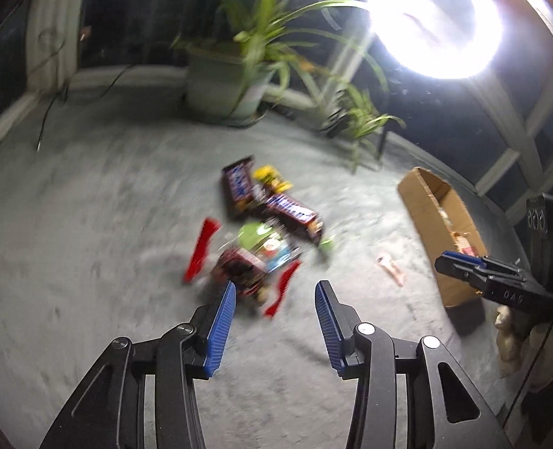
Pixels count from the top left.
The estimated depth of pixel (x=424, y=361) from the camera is 5.4 cm.
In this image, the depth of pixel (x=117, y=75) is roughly 33.1 cm.
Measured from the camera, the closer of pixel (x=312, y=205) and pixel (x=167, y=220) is pixel (x=167, y=220).
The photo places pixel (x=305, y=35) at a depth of 34.1 cm.
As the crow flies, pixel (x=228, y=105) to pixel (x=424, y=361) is 33.7 cm.
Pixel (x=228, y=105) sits 28.5 cm from the camera.
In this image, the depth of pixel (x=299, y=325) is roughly 18.3 cm.
